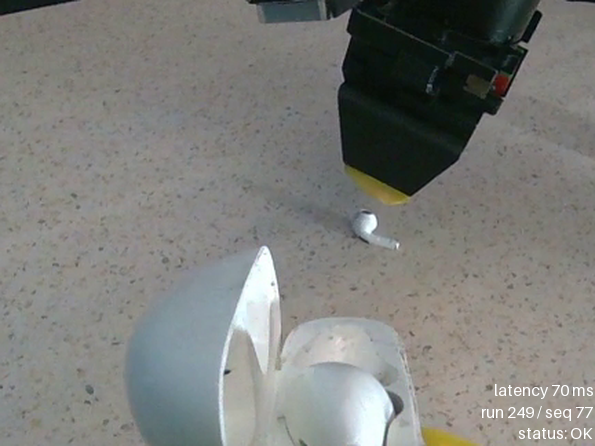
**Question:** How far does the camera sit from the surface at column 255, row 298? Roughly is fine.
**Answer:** 8 cm

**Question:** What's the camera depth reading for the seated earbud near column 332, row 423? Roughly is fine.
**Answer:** 6 cm

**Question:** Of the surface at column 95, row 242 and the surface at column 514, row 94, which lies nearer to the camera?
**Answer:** the surface at column 95, row 242

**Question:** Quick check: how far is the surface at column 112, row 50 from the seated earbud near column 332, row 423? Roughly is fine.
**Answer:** 48 cm

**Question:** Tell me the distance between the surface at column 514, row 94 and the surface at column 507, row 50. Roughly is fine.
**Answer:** 26 cm

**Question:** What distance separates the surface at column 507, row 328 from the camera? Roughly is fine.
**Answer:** 29 cm

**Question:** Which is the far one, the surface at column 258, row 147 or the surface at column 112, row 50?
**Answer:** the surface at column 112, row 50

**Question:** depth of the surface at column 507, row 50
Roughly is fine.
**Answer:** 21 cm

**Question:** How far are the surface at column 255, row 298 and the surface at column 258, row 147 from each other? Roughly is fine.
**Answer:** 32 cm

